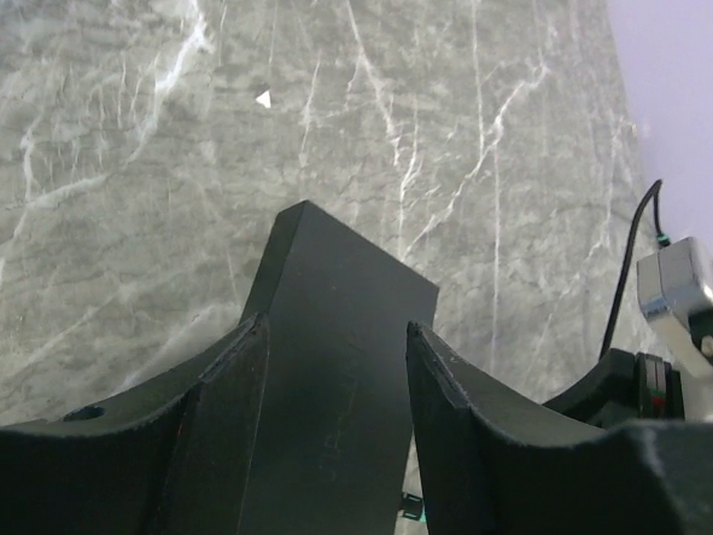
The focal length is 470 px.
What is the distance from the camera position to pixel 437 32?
364 mm

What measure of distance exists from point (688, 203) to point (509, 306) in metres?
0.45

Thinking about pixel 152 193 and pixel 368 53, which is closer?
pixel 152 193

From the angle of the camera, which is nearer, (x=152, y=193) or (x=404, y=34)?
(x=152, y=193)

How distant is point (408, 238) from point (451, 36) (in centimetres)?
18.8

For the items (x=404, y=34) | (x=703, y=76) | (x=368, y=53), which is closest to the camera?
(x=368, y=53)

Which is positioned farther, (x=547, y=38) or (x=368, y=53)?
(x=547, y=38)

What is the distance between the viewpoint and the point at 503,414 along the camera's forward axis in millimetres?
76

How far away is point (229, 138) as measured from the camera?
0.748 ft

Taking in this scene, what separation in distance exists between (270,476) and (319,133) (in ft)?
0.58

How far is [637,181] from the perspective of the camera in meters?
0.63

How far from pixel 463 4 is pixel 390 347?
318mm

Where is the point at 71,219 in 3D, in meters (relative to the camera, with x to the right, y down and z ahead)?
(-0.107, -0.018, 0.177)

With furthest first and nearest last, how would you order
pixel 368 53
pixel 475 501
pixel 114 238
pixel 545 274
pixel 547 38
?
pixel 547 38 → pixel 545 274 → pixel 368 53 → pixel 114 238 → pixel 475 501

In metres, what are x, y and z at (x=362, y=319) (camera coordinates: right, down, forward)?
(0.003, 0.025, 0.230)

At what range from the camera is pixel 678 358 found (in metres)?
0.16

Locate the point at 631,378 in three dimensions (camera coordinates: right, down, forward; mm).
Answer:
(120, 49, 205)

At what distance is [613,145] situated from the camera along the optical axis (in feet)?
1.92

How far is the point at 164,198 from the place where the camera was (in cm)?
20.2

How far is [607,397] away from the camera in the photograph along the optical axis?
0.682 feet

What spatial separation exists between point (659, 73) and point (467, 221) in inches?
20.32

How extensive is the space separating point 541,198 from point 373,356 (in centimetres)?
27.9

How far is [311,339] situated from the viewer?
208 millimetres
